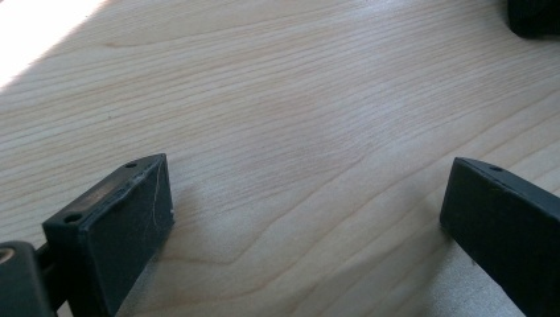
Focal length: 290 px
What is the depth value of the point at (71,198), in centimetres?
~9.8 cm.
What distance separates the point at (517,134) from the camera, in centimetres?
~10.9 cm.
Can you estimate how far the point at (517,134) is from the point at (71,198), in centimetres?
~16.5 cm.
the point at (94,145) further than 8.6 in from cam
Nope.
